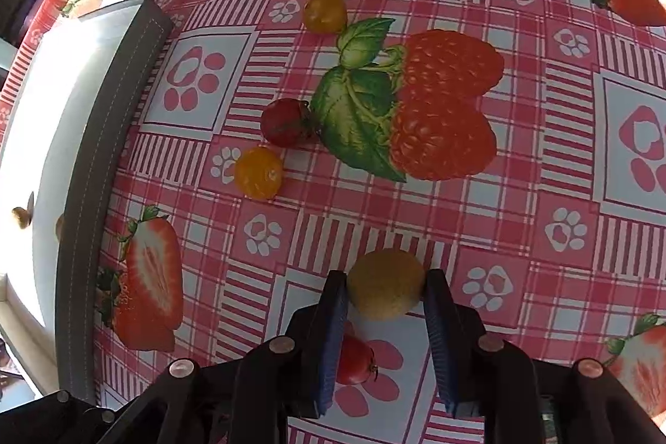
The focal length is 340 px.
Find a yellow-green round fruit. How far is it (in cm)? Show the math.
Pixel: (386, 284)
Endpoints: (381, 249), (393, 318)
Span in pixels = sqrt((393 - 381)**2 + (318 - 249)**2) = 70 px
True span ~ 2.5 cm
Distance = focal length * true span / span in pixels = 340 * 2.5 / 70 = 12.1 cm
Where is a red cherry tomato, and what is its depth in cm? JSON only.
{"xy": [356, 359], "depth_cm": 11.3}
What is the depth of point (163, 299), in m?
0.14
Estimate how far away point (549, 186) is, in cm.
12.7
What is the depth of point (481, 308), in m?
0.12
